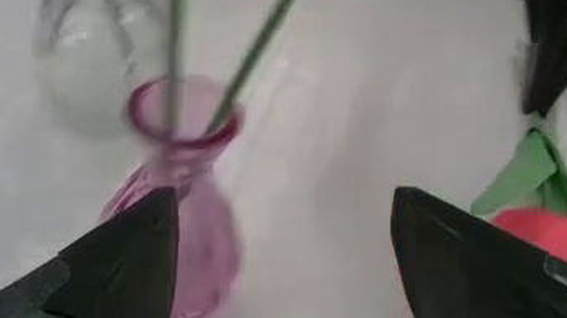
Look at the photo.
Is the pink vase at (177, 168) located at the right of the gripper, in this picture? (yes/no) no
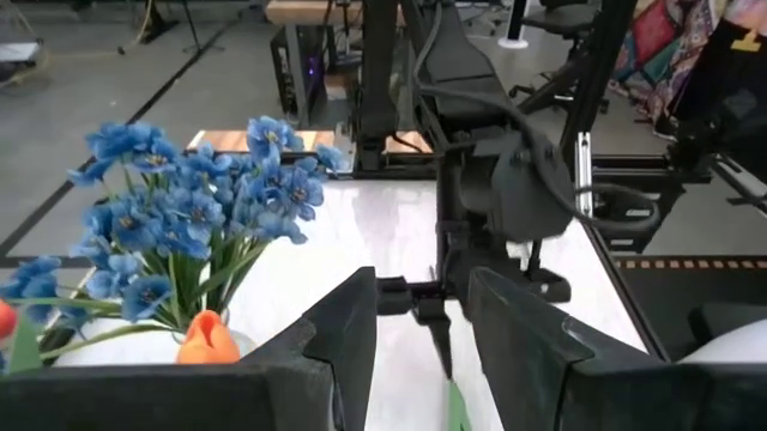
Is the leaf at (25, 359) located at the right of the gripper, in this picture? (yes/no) no
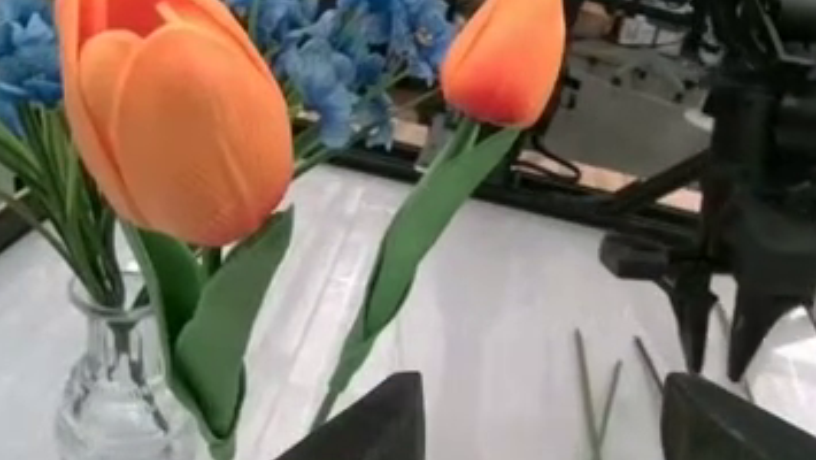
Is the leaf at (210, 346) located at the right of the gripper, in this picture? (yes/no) no
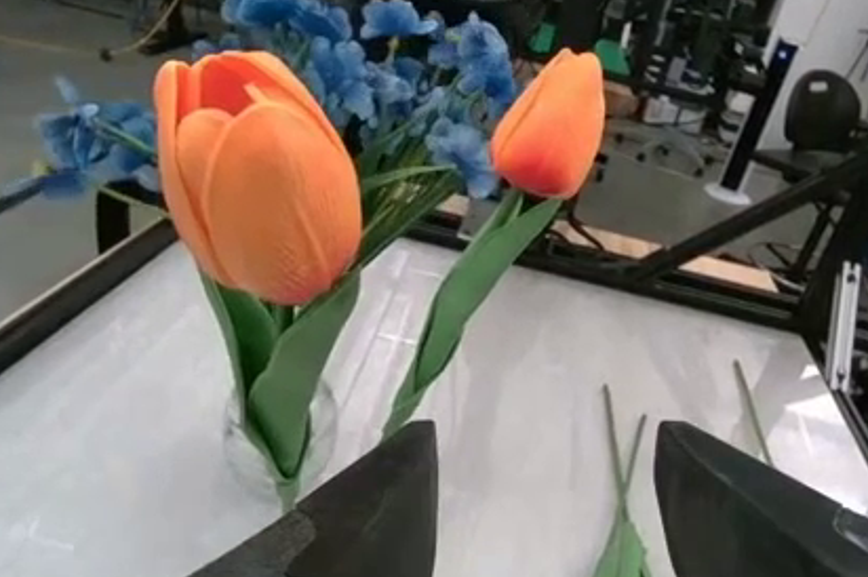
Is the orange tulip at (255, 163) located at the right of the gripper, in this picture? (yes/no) no
